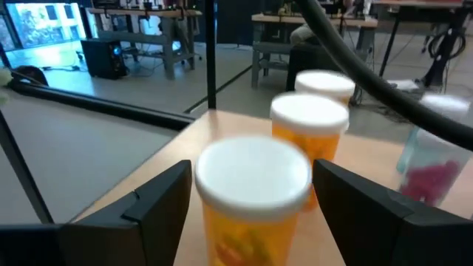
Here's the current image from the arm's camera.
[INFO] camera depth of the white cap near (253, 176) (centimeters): 8.9
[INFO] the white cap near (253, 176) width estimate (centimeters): 4.3
